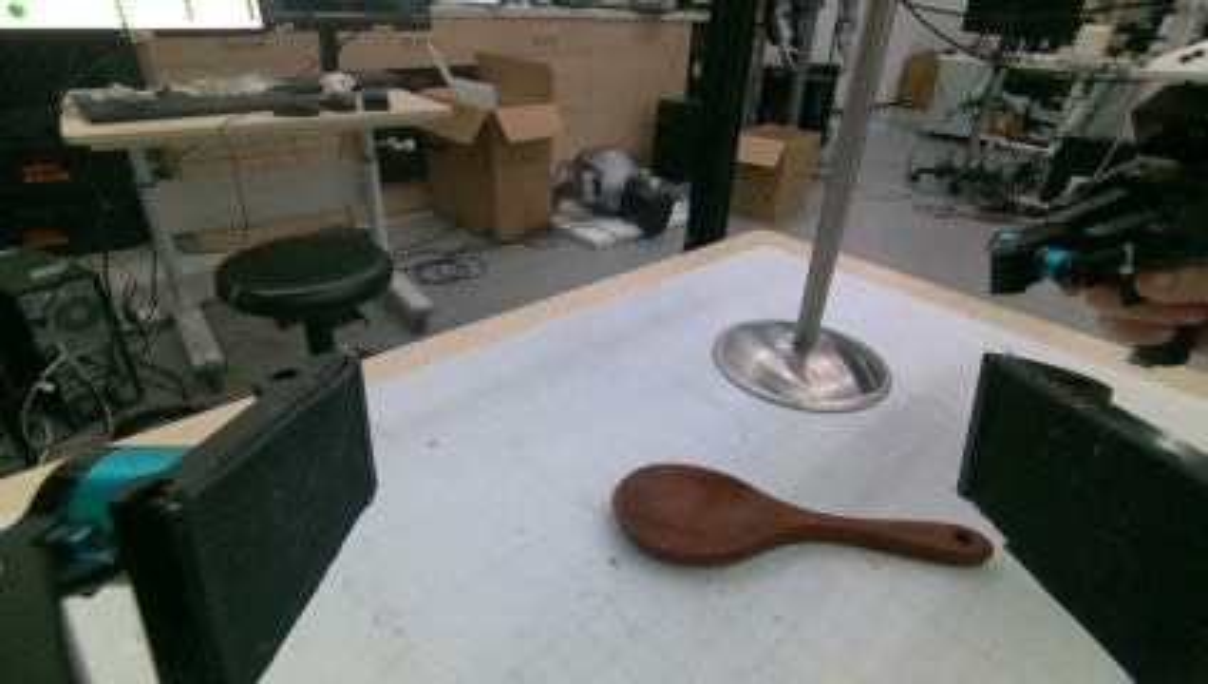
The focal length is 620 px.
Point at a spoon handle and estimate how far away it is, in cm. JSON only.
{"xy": [941, 542], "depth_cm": 34.5}
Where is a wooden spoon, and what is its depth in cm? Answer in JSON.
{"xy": [693, 514], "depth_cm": 36.2}
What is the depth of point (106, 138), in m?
1.206
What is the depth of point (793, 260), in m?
0.748
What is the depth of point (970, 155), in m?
3.498
